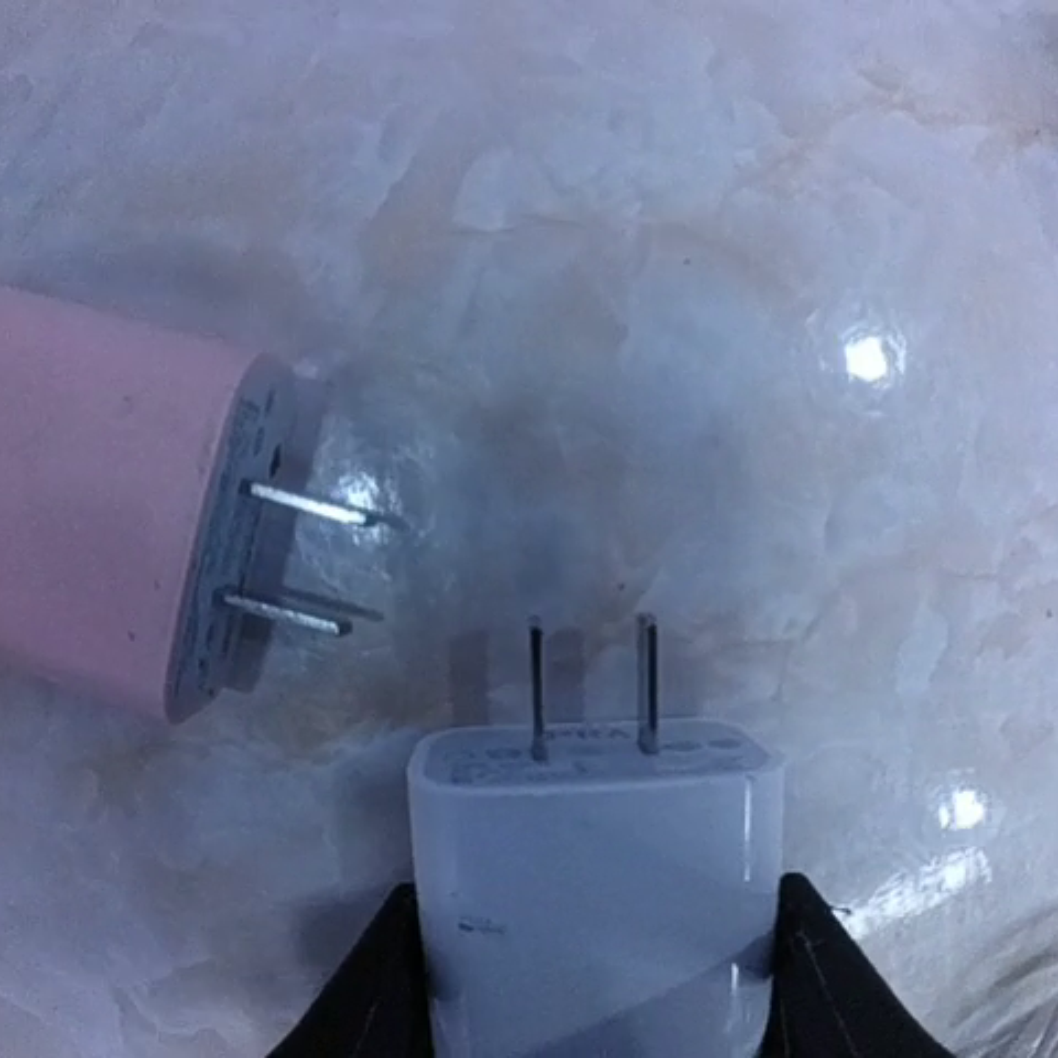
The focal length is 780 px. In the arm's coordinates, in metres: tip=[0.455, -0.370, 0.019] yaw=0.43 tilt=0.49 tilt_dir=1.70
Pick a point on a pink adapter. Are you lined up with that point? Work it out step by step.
Pink adapter: at (89, 457)
Going straight down, the gripper lands at: (598, 915)
Error right in the image: about -0.054 m
Error up in the image: about 0.059 m
Image right, in the arm's axes = (cos(yaw), sin(yaw)) = (cos(0.43), sin(0.43)) = (0.909, 0.417)
Image up, in the arm's axes = (-sin(yaw), cos(yaw)) = (-0.417, 0.909)
Move = error right * image right + error up * image up = -0.054 * (0.909, 0.417) + 0.059 * (-0.417, 0.909) = (-0.074, 0.031) m
Target = tip + move = (0.455, -0.370) + (-0.074, 0.031) = (0.381, -0.339) m
Distance to move = sqrt((-0.074)^2 + 0.031^2) = 0.080 m
Lined up (within 0.02 m)? 0.080 >= 0.02, so no
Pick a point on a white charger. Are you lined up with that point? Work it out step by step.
White charger: at (598, 860)
Going straight down, the gripper lands at: (598, 915)
Error right in the image: about -0.002 m
Error up in the image: about 0.016 m
Image right, in the arm's axes = (cos(yaw), sin(yaw)) = (cos(0.43), sin(0.43)) = (0.909, 0.417)
Image up, in the arm's axes = (-sin(yaw), cos(yaw)) = (-0.417, 0.909)
Move = error right * image right + error up * image up = -0.002 * (0.909, 0.417) + 0.016 * (-0.417, 0.909) = (-0.008, 0.014) m
Target = tip + move = (0.455, -0.370) + (-0.008, 0.014) = (0.447, -0.356) m
Distance to move = sqrt((-0.008)^2 + 0.014^2) = 0.016 m
Lined up (within 0.02 m)? 0.016 < 0.02, so yes
